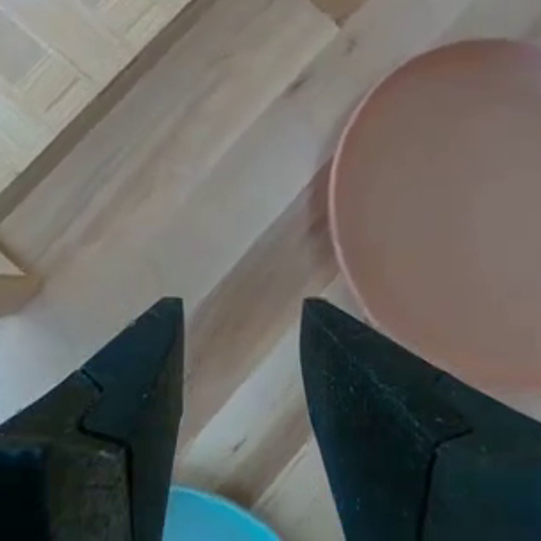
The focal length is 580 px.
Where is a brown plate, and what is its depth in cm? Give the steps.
Position in the image: (504, 202)
Opposite edges: (503, 41), (503, 388)
Span in the image = 388 - 41 = 347 px
Real span ≈ 18.7 cm
Depth = focal length · real span / span in the image = 580 · 18.7 / 347 = 31.3 cm
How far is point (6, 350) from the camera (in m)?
0.294
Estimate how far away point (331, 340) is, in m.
0.088
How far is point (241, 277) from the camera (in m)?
0.307
